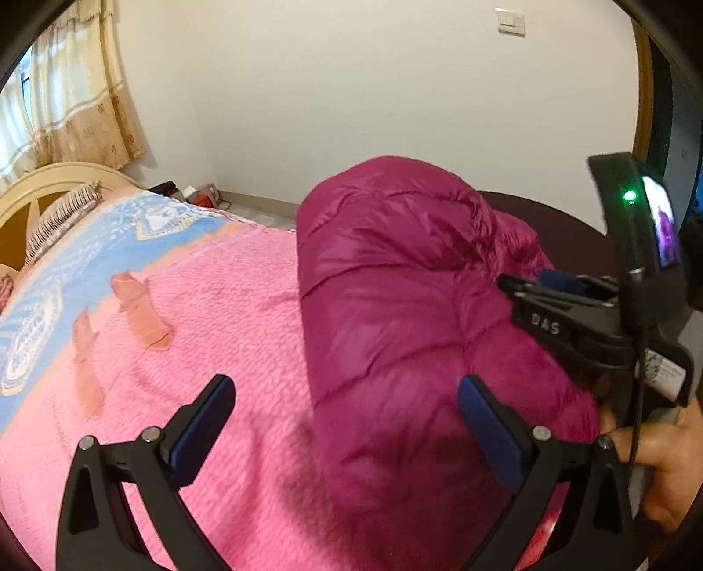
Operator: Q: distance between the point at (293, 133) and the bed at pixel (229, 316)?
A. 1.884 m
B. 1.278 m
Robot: B
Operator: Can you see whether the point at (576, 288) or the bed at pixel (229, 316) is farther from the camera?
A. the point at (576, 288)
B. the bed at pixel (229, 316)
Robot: B
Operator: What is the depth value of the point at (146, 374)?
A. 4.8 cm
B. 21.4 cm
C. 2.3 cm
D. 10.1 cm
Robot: B
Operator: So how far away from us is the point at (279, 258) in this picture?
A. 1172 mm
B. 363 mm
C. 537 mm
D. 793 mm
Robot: B
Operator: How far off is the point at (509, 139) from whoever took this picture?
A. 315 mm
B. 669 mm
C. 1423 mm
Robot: B
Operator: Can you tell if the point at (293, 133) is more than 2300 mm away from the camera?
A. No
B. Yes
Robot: A
